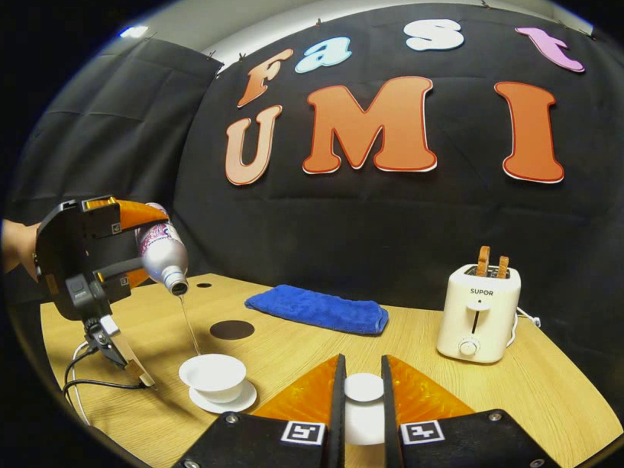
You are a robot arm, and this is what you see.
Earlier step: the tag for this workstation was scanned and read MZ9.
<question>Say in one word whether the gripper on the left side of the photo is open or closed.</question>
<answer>Closed</answer>
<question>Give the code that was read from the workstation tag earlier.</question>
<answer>The code was MZ9.</answer>
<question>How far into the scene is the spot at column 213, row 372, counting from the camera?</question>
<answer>226 millimetres</answer>
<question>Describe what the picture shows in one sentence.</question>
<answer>On a wooden table in front of black curtains with large colorful letters, a hand-held gripper on the left tips a bottle over a white bowl or cup, with a blue cloth and a white toaster nearby and orange gripper fingers around a white object at the bottom.</answer>
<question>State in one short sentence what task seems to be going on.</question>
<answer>Liquid is being poured from a bottle into a white bowl or cup.</answer>
